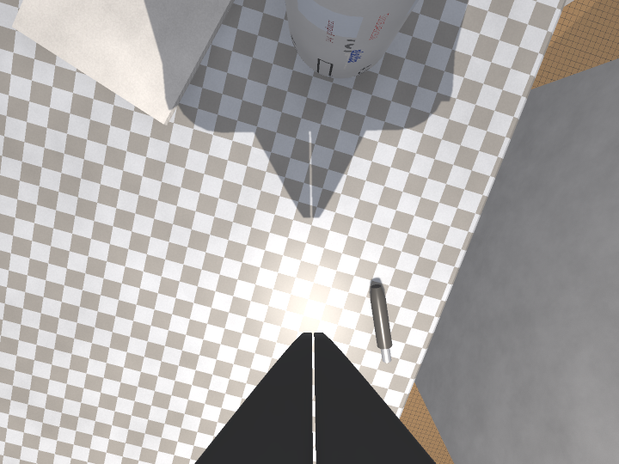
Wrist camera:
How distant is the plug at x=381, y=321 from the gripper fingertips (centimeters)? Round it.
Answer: Approximately 8 cm.
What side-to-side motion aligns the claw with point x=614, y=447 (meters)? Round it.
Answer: 0.33 m right.
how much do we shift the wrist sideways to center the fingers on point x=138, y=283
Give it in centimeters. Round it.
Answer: 10 cm left.
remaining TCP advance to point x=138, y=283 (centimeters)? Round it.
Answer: Approximately 7 cm.
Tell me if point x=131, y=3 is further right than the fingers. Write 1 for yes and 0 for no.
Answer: 0
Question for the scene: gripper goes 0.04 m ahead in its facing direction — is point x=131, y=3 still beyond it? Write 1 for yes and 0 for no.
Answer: 1
